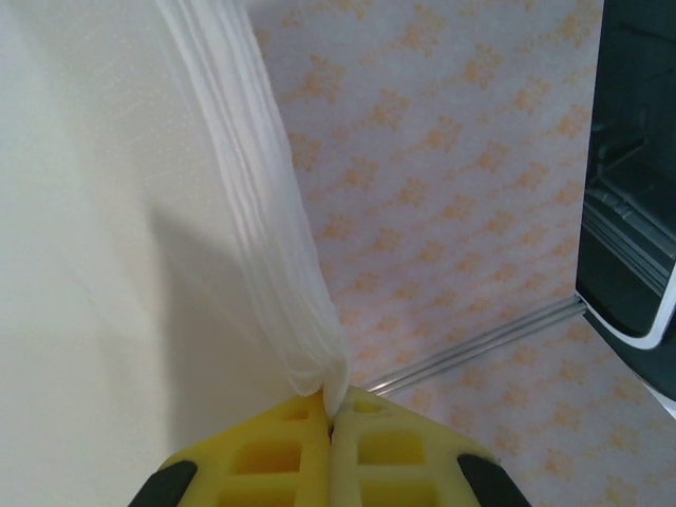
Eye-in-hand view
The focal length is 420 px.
<question>Which of these is closer to the viewer: point (362,154) or point (276,73)?
Options: point (362,154) | point (276,73)</question>
<answer>point (276,73)</answer>
<question>From this vantage point, how far off is point (292,32)?
Options: 7.8 cm | 13.9 cm | 24.5 cm | 43.3 cm</question>
<answer>43.3 cm</answer>
<question>camera to point (640,317) distance pls
Options: 754.3 cm | 1211.8 cm | 292.3 cm | 469.6 cm</question>
<answer>292.3 cm</answer>
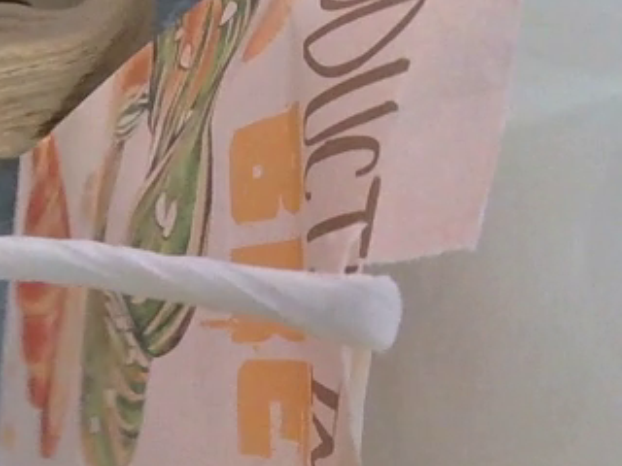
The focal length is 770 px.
<question>From this vantage point, how far off is point (601,381)?
Options: 32.3 cm | 127.7 cm | 64.2 cm | 254.0 cm</question>
<answer>32.3 cm</answer>
<question>camera to point (576,387) distance pls
Options: 70.2 cm | 47.5 cm | 32.1 cm</question>
<answer>32.1 cm</answer>
